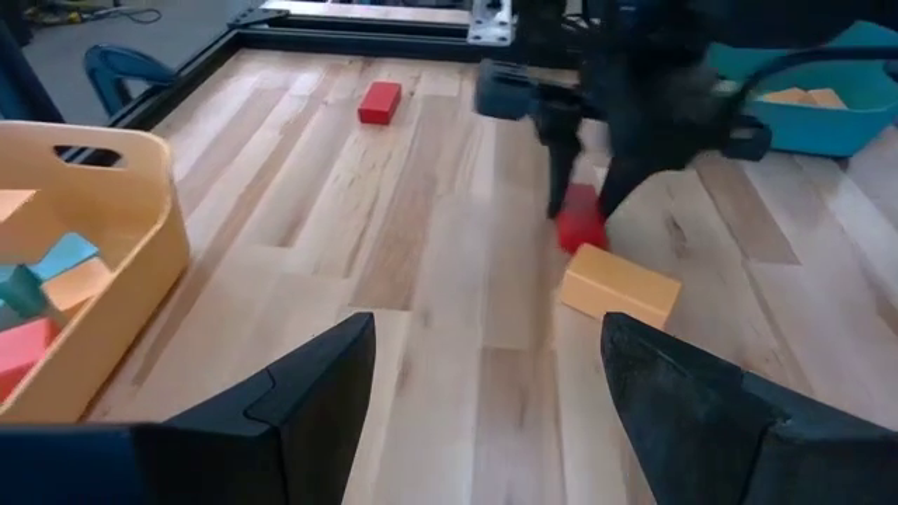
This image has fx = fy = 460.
end effector lateral offset to the orange block at [620, 288]: right: 3.3 inches
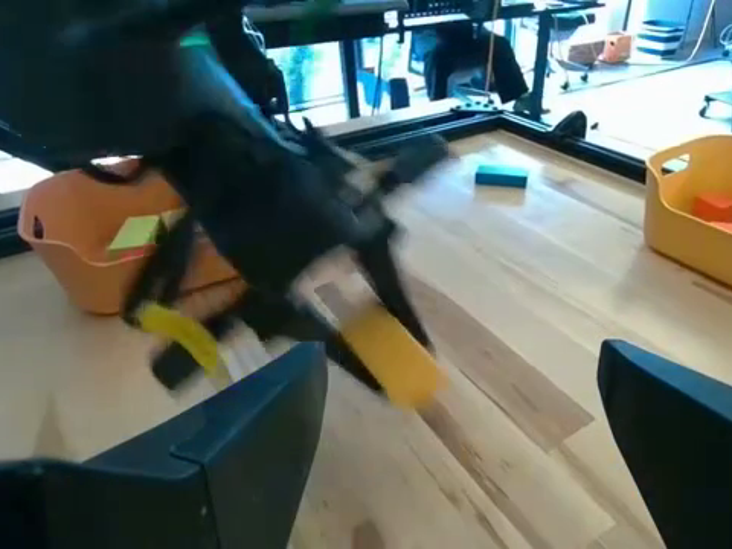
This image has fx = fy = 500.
end effector lateral offset to the block at [388, 354]: left: 1.1 inches
